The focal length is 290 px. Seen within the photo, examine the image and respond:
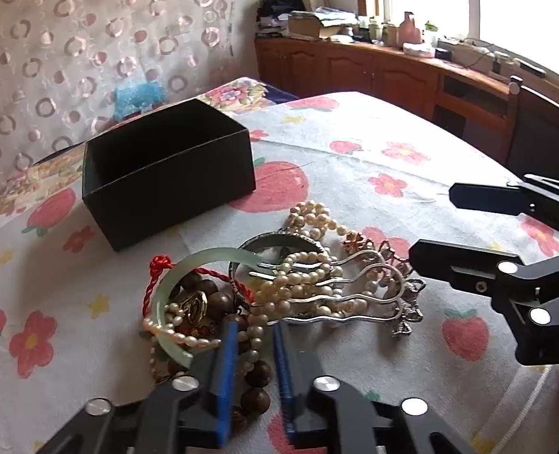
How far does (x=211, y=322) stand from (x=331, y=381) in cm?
8.0

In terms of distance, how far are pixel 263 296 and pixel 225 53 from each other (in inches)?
86.56

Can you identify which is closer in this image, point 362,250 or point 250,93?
point 362,250

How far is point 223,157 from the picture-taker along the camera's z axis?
20.1 cm

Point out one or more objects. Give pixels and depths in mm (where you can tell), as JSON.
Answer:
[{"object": "strawberry-print bed", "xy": [373, 163], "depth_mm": 264}, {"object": "open black box", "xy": [167, 173], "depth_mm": 183}, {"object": "pearl strand", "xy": [256, 337]}]

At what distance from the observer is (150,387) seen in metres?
0.121

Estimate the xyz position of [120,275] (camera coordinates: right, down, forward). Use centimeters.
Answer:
(-11.2, 3.2, 17.9)

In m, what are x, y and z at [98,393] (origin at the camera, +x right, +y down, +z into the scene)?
(-0.099, 0.090, 0.116)

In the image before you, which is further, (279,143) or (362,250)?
(279,143)

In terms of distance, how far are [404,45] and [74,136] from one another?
81.08 inches

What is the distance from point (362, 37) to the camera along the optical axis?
1.449 meters

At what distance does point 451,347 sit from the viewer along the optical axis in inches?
5.09

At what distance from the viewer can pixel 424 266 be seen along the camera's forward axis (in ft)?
0.385

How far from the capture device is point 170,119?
0.890ft

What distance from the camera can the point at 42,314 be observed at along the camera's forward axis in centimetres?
15.3

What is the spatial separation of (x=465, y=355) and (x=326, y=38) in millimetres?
1792

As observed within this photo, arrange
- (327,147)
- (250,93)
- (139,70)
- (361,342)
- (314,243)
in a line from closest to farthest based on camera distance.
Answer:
(361,342) < (314,243) < (327,147) < (250,93) < (139,70)

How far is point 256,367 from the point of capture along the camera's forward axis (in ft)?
0.400
